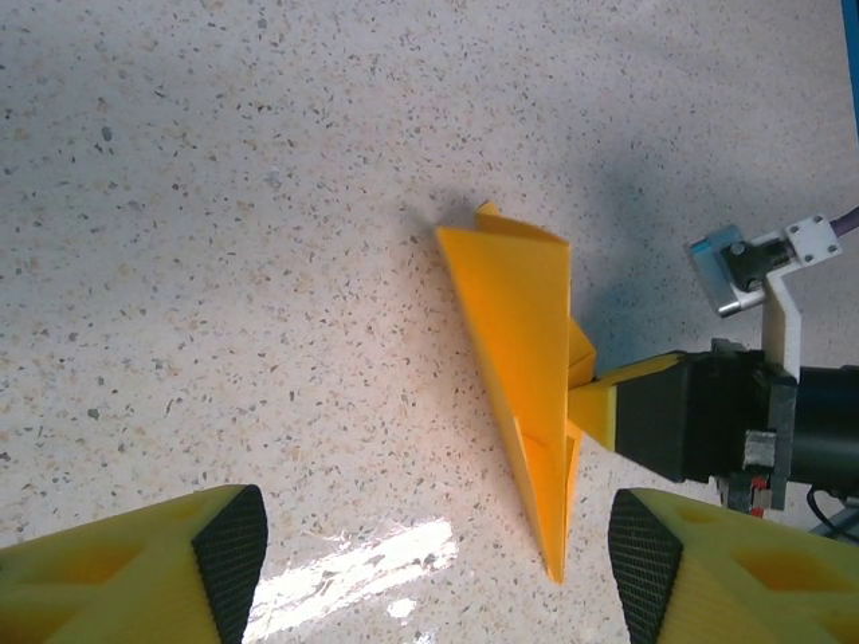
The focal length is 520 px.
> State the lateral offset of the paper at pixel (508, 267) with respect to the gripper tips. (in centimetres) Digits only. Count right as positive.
3.2
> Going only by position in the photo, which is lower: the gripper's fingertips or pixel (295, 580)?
pixel (295, 580)
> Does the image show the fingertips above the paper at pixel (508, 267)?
no
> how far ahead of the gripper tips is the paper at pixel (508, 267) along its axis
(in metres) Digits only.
0.157
